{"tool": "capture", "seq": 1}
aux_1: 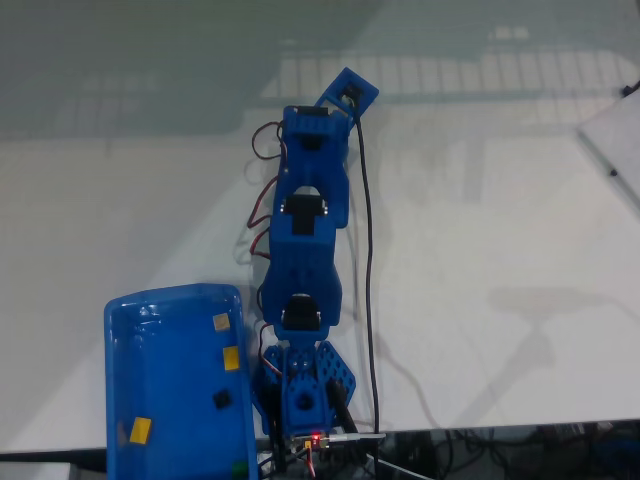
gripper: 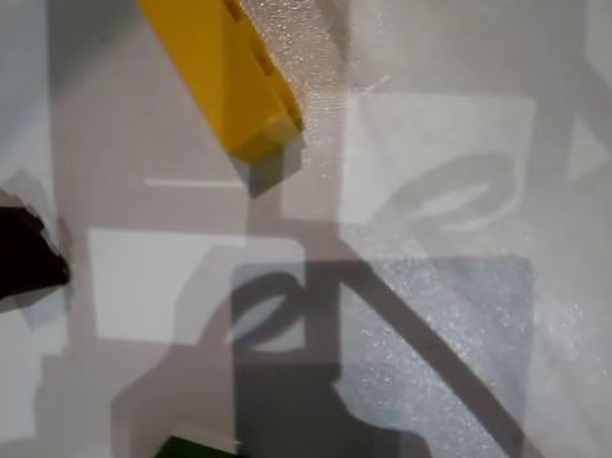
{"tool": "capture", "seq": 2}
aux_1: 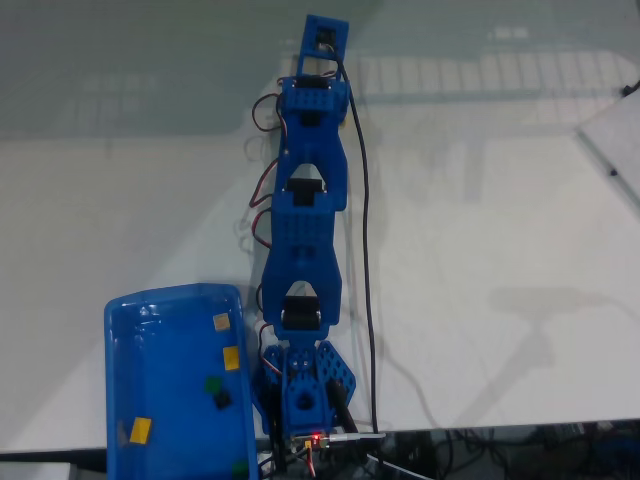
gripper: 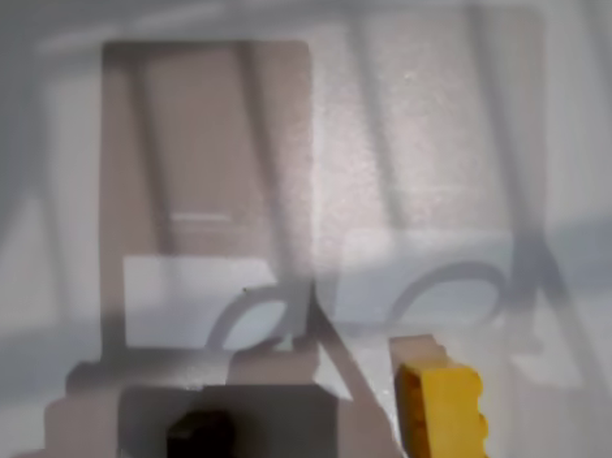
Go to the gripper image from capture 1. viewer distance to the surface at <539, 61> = 11 cm
